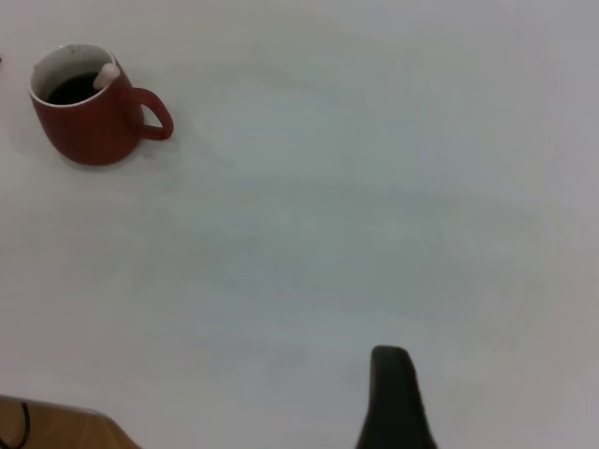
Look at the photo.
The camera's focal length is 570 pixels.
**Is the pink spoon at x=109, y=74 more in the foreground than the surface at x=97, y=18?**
yes

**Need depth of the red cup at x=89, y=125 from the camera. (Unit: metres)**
0.539 metres.

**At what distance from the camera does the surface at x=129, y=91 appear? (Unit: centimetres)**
The depth is 53.8 centimetres.

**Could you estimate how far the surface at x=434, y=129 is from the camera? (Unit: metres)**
Close to 0.610 metres.

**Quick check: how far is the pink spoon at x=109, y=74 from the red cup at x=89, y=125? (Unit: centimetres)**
Around 5.3 centimetres, point to point.

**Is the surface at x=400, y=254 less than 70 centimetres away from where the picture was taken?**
yes

